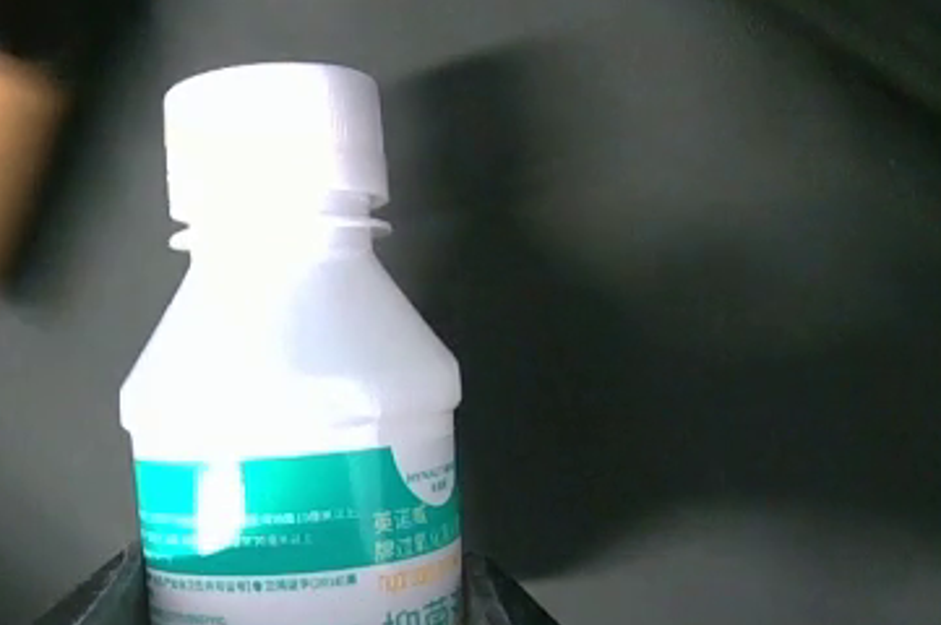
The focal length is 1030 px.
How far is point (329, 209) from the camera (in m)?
0.122
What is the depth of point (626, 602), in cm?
18.2
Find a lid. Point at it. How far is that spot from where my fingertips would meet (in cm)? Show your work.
Where the fingertips would meet: at (312, 572), depth ≈ 14.9 cm
Lid: at (256, 131), depth ≈ 11.8 cm
Forward = object depth − fingertip depth = 11.8 − 14.9 = -3.1 cm
Right of the fingertips ≈ -0.5 cm
Down from the fingertips ≈ -5.5 cm
Total distance = √(forward² + right² + down²) = √((-3.1)² + (-0.5)² + (-5.5)²) = 6.3 cm
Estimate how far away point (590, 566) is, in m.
0.183
